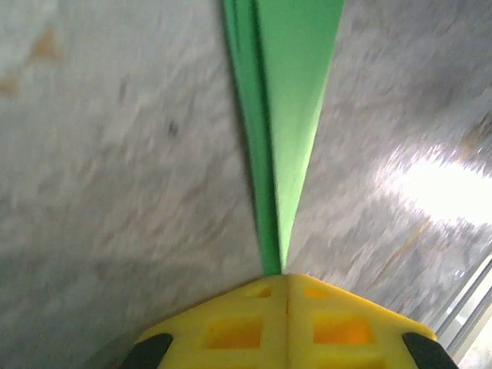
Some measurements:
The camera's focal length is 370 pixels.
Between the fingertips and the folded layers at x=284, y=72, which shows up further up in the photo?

The folded layers at x=284, y=72

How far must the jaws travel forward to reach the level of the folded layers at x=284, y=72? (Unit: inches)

0.3 inches

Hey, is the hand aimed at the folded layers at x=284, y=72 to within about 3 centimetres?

No

